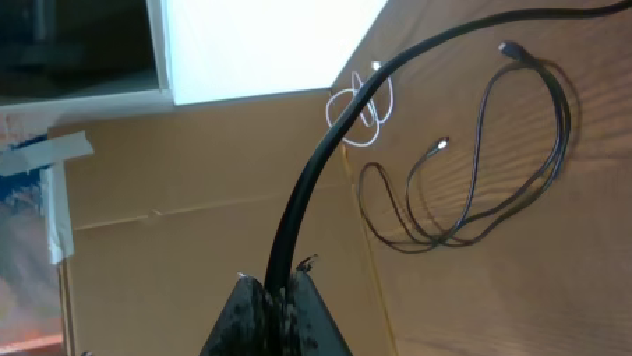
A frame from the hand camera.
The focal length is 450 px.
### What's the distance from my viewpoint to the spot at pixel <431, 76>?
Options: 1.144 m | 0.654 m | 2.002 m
0.654 m

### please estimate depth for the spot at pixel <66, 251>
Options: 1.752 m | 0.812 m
0.812 m

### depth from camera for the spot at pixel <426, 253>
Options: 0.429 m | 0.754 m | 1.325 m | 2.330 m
0.754 m

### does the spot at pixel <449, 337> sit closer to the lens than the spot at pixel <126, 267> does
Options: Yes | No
Yes

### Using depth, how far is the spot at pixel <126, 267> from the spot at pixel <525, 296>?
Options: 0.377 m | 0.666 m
0.666 m

